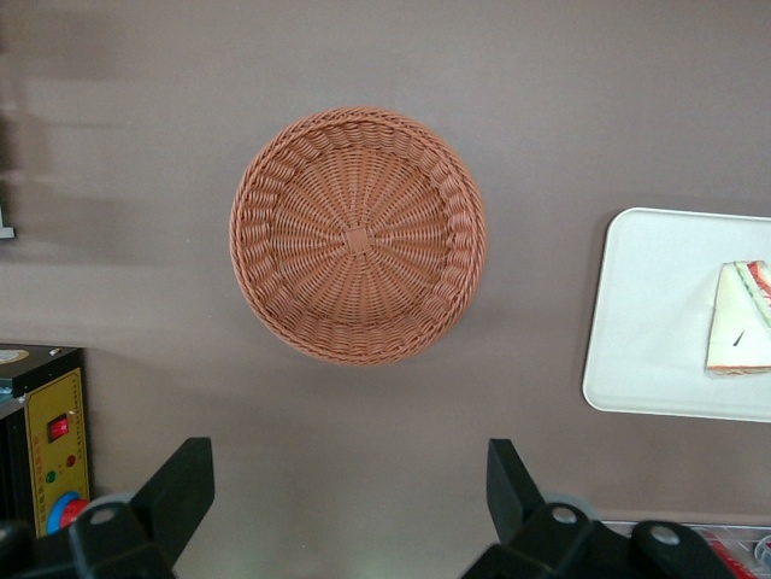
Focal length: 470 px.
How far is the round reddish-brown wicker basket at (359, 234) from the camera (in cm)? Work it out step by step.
True size: about 29.2 cm
Edges: (357, 107), (357, 364)
Apparent size = 364 - 107 = 257 px
Depth = focal length * true size / apparent size = 470 * 29.2 / 257 = 53.4 cm
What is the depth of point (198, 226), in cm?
58.7
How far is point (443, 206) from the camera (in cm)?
56.5
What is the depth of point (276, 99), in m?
0.559
